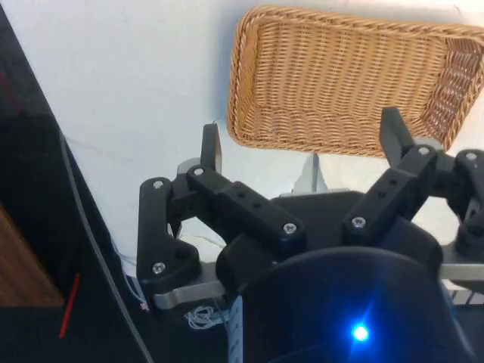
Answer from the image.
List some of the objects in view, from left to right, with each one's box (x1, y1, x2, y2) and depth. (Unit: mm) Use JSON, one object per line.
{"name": "brown wooden board", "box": [0, 205, 64, 307], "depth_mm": 1598}
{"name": "brown wicker basket", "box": [228, 6, 484, 156], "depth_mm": 600}

